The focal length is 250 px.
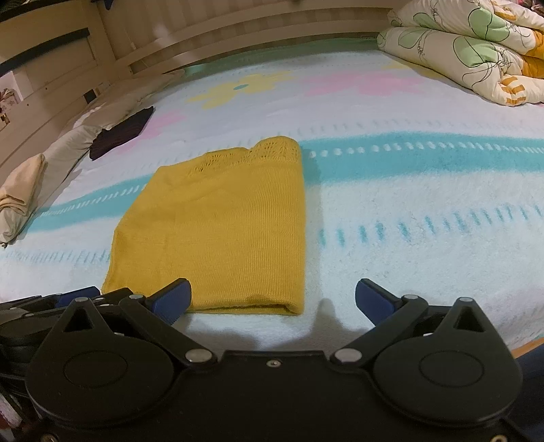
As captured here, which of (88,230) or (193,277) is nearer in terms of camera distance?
(193,277)

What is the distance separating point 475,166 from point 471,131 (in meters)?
0.10

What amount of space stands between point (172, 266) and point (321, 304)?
0.391 ft

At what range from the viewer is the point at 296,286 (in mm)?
168

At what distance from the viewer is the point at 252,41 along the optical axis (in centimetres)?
96.7

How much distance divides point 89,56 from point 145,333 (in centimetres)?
145.7

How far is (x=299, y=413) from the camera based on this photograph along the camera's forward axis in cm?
4.0

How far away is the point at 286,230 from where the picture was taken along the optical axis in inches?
7.75

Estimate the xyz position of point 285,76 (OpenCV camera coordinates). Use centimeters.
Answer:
(2.3, -41.3, 62.5)

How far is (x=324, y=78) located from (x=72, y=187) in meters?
0.68

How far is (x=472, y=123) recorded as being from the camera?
0.30 metres

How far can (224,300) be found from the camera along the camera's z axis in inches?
6.66

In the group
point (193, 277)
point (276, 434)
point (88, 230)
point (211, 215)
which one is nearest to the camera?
point (276, 434)

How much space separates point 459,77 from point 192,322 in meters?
0.67

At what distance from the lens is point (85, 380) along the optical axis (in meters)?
0.04

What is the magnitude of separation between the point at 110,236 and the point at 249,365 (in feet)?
1.03

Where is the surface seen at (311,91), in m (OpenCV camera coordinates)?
(0.074, -0.284, 0.487)

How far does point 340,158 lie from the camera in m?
0.29

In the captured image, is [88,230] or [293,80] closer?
[88,230]

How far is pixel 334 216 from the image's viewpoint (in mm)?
227

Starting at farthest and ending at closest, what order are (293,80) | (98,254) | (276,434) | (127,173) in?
(293,80) → (127,173) → (98,254) → (276,434)

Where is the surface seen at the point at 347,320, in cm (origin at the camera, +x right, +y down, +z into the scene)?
(4.7, 6.4, 15.8)

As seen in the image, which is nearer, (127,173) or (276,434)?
(276,434)
